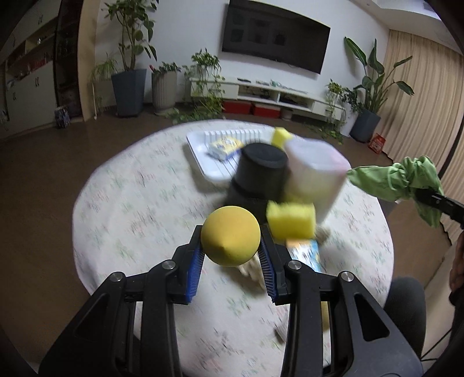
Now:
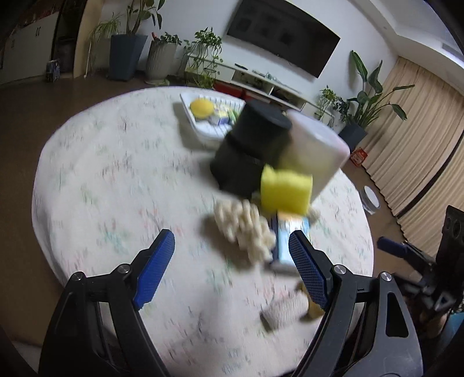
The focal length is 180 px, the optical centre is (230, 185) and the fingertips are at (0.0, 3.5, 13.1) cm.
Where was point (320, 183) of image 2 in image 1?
[325, 203]
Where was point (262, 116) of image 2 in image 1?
[256, 162]
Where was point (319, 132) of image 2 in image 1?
[315, 159]
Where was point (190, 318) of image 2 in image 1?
[215, 337]
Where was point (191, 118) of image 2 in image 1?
[199, 163]
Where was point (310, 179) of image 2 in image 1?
[311, 207]
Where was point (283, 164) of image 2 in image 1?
[287, 195]
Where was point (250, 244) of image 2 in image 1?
[260, 276]
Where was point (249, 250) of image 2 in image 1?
[260, 281]
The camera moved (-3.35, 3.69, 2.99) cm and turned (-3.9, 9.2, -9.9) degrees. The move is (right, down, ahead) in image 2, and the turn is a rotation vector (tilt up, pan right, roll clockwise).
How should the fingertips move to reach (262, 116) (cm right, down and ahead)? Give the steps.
Same point in image 1: (256, 162)
Lens distortion: too large to triangulate
Estimated depth: about 18.9 cm
Right of the camera: about 3.6 cm
Down from the camera: about -7.8 cm
From the fingertips = (right, down, depth) - fingertips = (3.6, -7.8, 18.9) - (0.0, 3.5, 13.1) = (3.6, -11.3, 5.8) cm
Between the fingers? no
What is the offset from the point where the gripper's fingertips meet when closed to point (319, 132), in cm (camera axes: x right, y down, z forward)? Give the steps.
Same point in image 1: (315, 159)
Lens distortion: too large to triangulate
Estimated depth: about 21.8 cm
Right of the camera: about 12.2 cm
Down from the camera: about -7.4 cm
From the fingertips = (right, down, depth) - fingertips = (12.2, -7.4, 21.8) - (0.0, 3.5, 13.1) = (12.2, -10.9, 8.7) cm
Between the fingers? no
